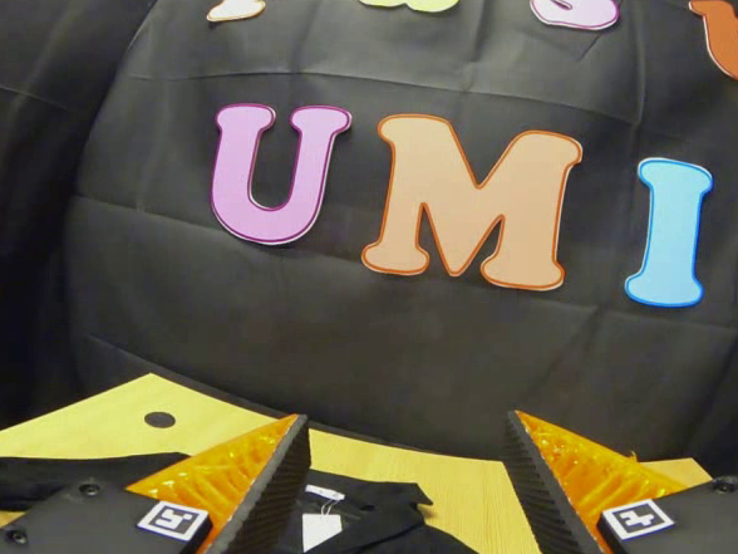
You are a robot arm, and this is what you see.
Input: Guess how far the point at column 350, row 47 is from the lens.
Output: 0.757 m
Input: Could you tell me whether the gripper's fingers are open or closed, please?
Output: The gripper's fingers are open, with a gap between them.
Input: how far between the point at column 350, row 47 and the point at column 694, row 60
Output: 0.775 m
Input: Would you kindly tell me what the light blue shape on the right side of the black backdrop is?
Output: It is a cut-out letter I.
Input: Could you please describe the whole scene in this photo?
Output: A gripper with two orange and black fingers is held over a pale yellow wooden surface with dark fabric lying on it. Behind it hangs a creased black cloth decorated with large colourful cut-out letters. Small black-and-white square markers are visible on the gripper.
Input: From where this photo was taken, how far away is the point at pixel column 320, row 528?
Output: 0.403 m
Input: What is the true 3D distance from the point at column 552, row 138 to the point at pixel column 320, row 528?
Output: 0.783 m
